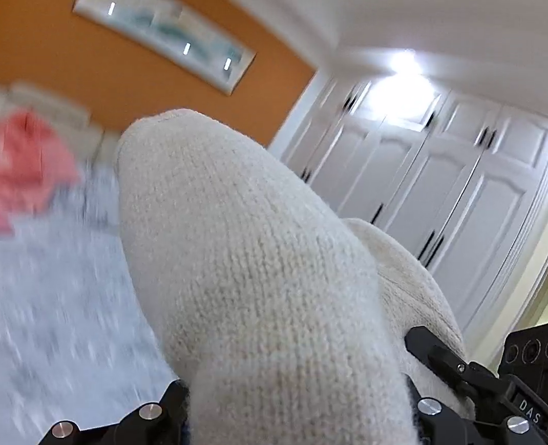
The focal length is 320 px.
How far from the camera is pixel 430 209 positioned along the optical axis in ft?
5.370

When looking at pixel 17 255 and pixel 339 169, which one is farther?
pixel 339 169

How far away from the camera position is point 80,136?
1.675m

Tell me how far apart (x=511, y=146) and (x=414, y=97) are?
833mm

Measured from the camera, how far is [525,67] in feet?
3.772

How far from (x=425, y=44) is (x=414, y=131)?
0.631 m

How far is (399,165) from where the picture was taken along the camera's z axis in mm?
1891

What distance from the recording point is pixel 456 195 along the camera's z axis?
1.542 m

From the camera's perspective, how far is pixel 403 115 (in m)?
1.998

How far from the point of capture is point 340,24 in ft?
7.085

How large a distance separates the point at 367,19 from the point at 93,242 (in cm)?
228.0

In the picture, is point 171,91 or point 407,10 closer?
point 407,10

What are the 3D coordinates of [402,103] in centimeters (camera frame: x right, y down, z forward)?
(90.7, -88.5, 203.9)

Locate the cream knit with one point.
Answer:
(248, 292)

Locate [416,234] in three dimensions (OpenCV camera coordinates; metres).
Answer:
(0.797, 0.053, 1.652)

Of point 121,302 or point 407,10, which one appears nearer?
point 121,302

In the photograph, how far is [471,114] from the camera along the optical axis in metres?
1.611

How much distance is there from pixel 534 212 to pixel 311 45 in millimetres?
2177
